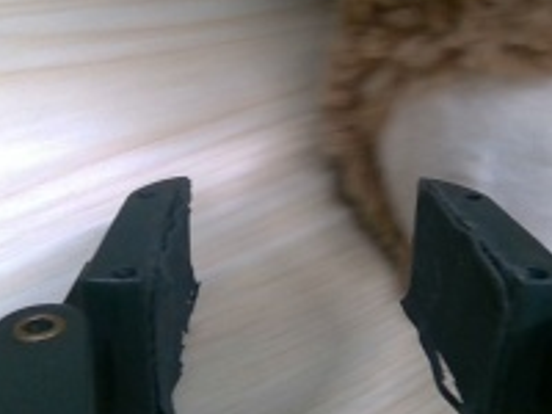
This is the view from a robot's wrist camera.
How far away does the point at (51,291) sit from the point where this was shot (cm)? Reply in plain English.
It's roughly 11 centimetres from the lens.

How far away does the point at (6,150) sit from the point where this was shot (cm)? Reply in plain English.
It's roughly 12 centimetres from the lens.

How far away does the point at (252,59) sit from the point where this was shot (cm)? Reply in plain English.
It's roughly 16 centimetres from the lens.

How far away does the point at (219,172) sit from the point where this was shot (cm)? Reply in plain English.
It's roughly 13 centimetres from the lens.

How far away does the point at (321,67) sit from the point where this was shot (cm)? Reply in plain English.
It's roughly 16 centimetres from the lens.

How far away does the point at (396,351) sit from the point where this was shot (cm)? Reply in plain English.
It's roughly 13 centimetres from the lens.

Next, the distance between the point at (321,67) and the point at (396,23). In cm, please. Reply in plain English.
About 5 centimetres.

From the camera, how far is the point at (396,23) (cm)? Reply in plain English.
It's 12 centimetres away.

